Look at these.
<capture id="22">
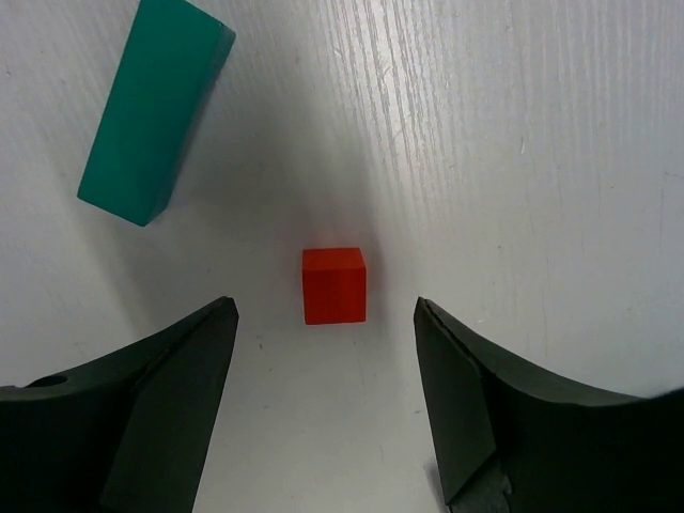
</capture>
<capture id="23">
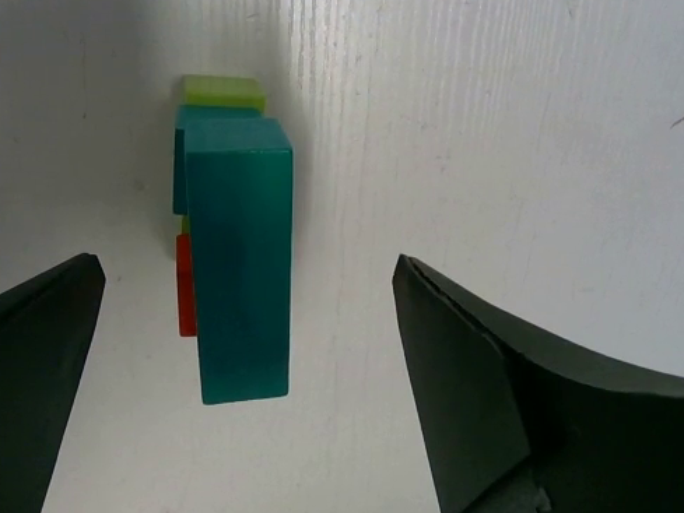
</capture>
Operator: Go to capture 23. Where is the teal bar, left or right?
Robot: left
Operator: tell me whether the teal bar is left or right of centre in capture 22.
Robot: left
